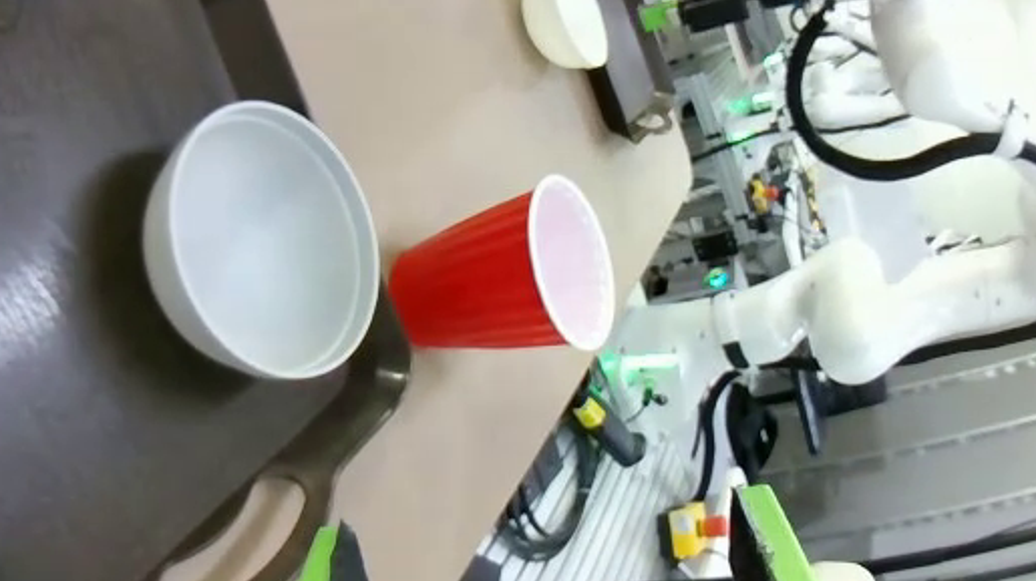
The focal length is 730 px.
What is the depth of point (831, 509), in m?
3.128
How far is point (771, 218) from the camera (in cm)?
234.3
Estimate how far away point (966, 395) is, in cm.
328.8
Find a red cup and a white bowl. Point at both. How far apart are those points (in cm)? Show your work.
Red cup: pixel (520, 274), depth ≈ 35.7 cm
White bowl: pixel (260, 244), depth ≈ 30.8 cm
Difference across the image ≈ 11.5 cm
Depth difference = 35.7 − 30.8 = 4.9 cm
Total distance = √(difference across the image² + depth difference²) = √(11.5² + 4.9²) = 12.5 cm
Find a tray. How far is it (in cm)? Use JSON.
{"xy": [59, 443], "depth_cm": 21.8}
